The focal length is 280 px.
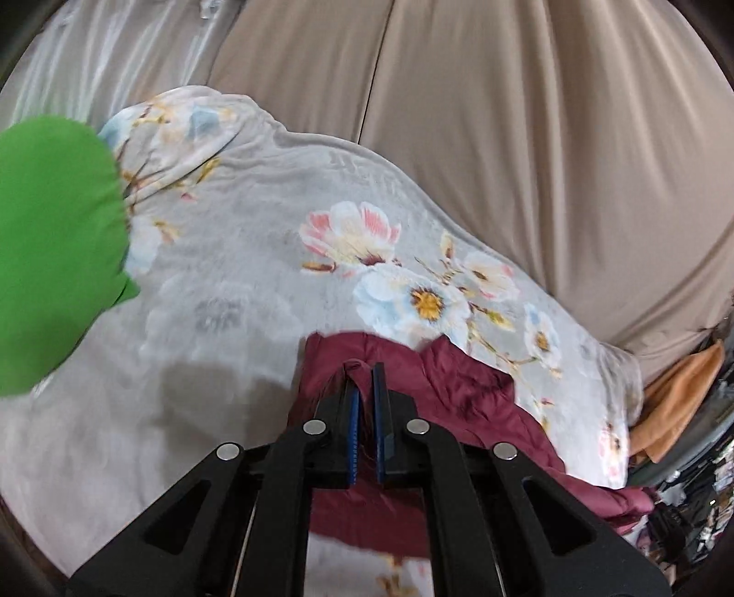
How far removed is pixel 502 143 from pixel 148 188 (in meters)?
0.63

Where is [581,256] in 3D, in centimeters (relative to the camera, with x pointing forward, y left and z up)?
(53.5, -52.2, 10.3)

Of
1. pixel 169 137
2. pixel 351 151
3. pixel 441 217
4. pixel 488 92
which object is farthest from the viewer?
pixel 441 217

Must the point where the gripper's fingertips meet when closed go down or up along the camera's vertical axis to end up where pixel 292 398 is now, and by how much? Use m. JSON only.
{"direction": "down", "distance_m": 0.081}

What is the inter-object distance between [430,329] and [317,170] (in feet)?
1.22

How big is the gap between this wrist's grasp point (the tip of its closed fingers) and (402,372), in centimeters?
25.4

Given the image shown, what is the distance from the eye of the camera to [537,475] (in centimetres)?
5.0

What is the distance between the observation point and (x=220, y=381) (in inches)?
11.10

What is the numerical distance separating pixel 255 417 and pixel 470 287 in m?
0.47

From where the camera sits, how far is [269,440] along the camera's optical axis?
268 mm

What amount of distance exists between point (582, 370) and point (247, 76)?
1123mm

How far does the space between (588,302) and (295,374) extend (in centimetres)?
78.6

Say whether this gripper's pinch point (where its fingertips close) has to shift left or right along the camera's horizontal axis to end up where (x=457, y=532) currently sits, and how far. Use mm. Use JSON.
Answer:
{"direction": "right", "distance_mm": 18}

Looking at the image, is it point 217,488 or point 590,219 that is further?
point 590,219

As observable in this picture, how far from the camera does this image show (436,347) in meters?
0.43

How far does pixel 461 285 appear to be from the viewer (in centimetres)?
55.5

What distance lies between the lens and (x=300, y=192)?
491mm

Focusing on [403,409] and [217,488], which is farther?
[403,409]

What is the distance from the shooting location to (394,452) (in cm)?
6.9

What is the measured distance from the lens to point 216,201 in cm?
41.3

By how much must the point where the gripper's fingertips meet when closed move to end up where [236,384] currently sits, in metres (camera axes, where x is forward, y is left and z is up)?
(0.159, 0.147, -0.062)

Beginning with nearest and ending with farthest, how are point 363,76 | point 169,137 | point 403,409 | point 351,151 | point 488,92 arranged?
point 403,409 → point 169,137 → point 488,92 → point 363,76 → point 351,151

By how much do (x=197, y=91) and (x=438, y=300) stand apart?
63.4cm

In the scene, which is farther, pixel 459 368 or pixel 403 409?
pixel 459 368

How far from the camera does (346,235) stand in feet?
1.65

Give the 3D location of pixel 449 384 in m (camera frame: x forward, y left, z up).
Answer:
(0.400, -0.125, -0.128)

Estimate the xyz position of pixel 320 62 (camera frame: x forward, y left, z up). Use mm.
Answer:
(414, 91, 475)
